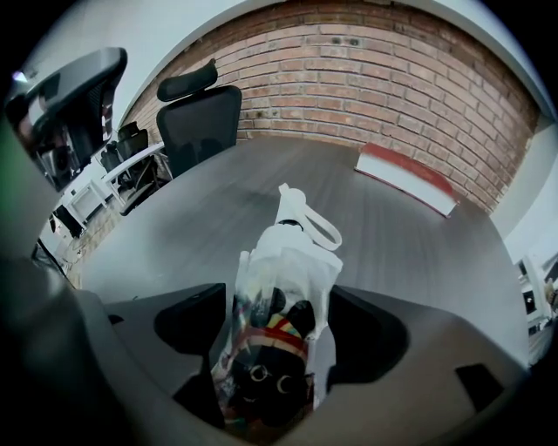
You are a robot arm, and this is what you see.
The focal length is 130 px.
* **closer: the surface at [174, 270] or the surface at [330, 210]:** surface at [174, 270]
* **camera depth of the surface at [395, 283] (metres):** 0.120
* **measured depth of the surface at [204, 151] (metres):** 0.623
